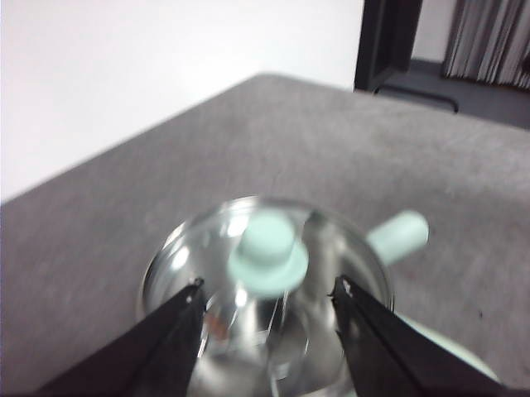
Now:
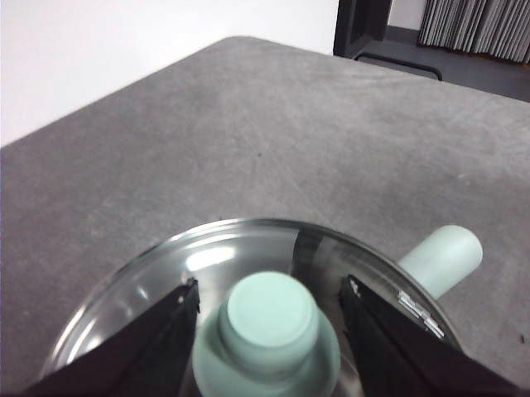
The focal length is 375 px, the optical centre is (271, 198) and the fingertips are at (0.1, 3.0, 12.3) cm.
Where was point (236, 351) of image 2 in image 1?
[251, 253]
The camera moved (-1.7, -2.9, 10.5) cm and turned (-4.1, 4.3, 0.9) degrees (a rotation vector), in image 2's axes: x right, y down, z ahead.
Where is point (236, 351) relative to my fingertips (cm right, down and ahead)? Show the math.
Same point in image 1: (251, 253)
Lens distortion: small
Corrected for the turn = (251, 253) rotated by (4.1, -4.3, -0.9) degrees = (224, 227)
Parallax in y = 227 - 351 = -124 px
Pixels from centre = 227 - 198 = 29 px
Depth = (focal length * move down - pixels from centre * move ahead) / parallax = (375 * (-2.9) - 29 * 10.5) / (-124) = (-1087.5 - 304.5) / (-124) = -1392 / (-124) = 11.2 cm
Right of the camera = (x - centre x) * depth / focal length = (236 - 271) * 11.2 / 375 = -1.0 cm
Down from the camera = (y - centre y) * depth / focal length = (351 - 198) * 11.2 / 375 = 4.6 cm
From the fingertips = (right, down, depth) - fingertips = (-1.0, 4.6, 11.2) - (0.1, 3.0, 12.3) = (-1.1, 1.6, -1.1) cm
Between the fingers? maybe
